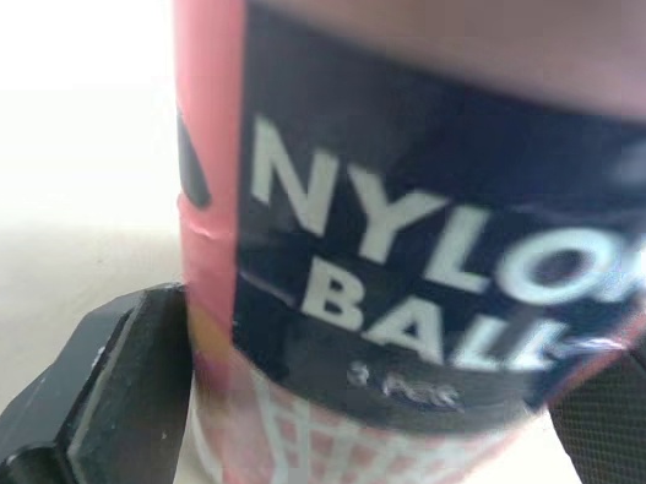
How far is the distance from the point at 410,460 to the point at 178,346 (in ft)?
0.131

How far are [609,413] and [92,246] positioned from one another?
0.125m

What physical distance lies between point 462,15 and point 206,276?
1.76 inches

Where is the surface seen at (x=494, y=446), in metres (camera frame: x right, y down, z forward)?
(0.025, 0.030, 0.070)

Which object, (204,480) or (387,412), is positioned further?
(204,480)

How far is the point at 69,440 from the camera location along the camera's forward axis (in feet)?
0.178

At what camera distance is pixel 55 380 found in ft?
0.195

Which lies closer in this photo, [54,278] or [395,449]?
[395,449]

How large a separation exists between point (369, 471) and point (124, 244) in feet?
0.314

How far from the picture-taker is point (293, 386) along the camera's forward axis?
0.061 metres

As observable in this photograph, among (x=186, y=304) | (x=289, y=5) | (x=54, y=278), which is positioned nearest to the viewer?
(x=289, y=5)

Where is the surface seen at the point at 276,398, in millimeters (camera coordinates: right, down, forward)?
(-6, 21, 64)

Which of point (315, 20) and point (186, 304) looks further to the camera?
point (186, 304)

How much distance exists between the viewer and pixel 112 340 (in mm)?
65

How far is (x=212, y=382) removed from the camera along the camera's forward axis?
7.4 cm

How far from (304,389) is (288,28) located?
42 mm

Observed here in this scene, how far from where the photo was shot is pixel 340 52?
0.162 ft

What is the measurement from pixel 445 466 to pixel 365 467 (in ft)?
0.040

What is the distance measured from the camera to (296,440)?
6.6 centimetres

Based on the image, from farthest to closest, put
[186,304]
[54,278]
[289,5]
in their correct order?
[54,278]
[186,304]
[289,5]

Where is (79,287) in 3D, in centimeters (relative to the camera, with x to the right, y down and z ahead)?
(-6.3, 1.2, 12.1)

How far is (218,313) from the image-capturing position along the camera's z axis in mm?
67

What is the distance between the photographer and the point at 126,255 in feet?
0.423
